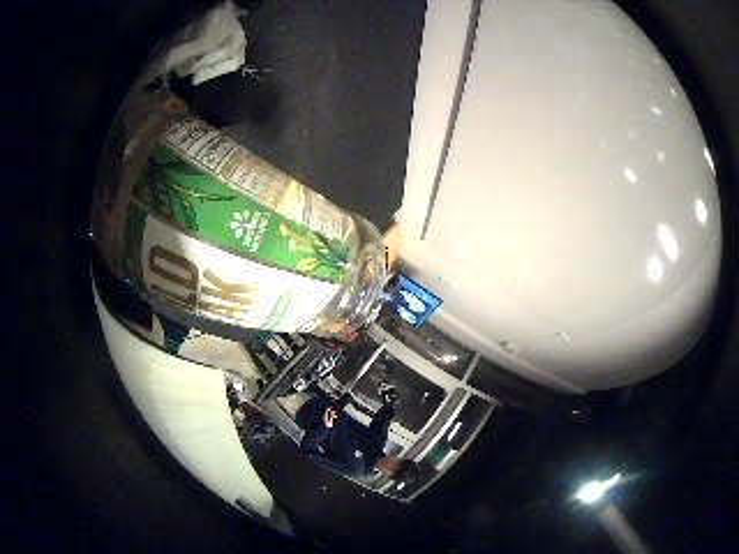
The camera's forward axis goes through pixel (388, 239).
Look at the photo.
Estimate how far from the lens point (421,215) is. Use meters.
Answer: 0.946 metres
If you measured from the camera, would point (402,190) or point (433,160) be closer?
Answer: point (433,160)
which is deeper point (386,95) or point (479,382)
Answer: point (479,382)
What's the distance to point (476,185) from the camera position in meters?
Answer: 0.625 metres
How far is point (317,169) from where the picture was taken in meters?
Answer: 0.391 metres
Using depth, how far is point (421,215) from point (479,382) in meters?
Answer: 3.252 metres
